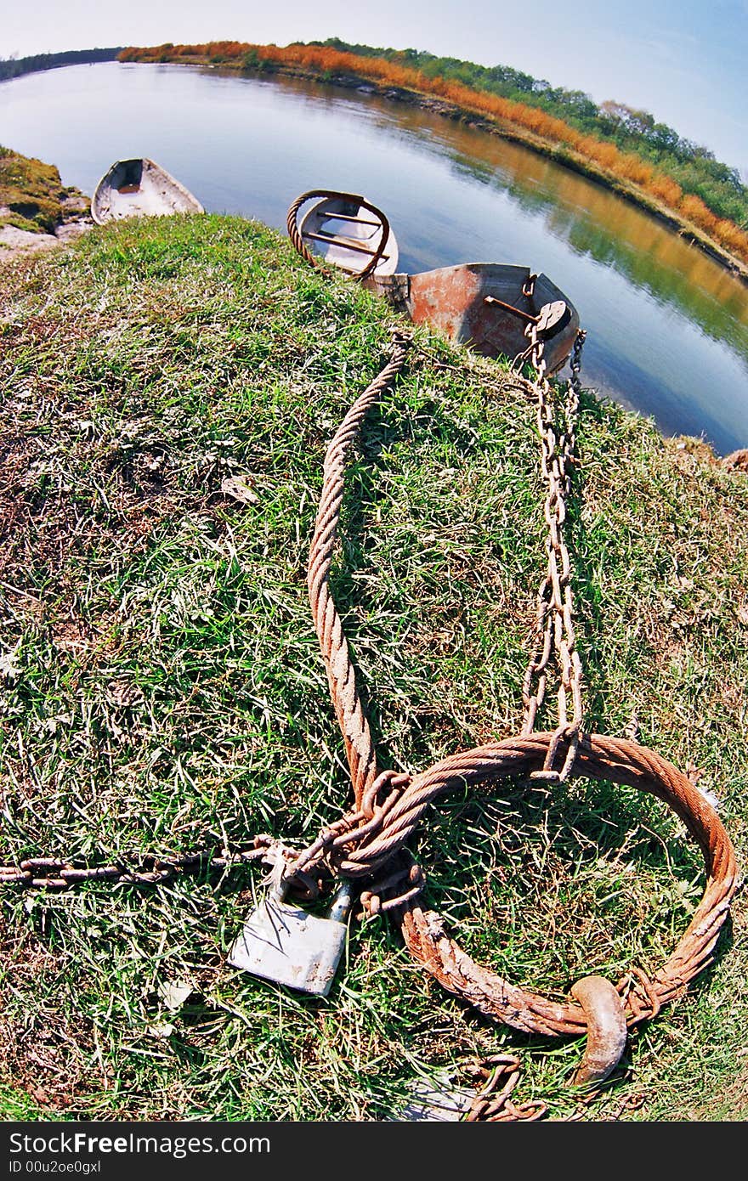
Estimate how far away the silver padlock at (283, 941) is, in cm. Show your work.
Opposite edges: (231, 948), (345, 948)
True size ≈ 9.9 cm
Size in the image = 345 - 231 = 114 px
Focal length ≈ 810 px
Depth = focal length * true size / size in the image = 810 * 9.9 / 114 = 70.3 cm
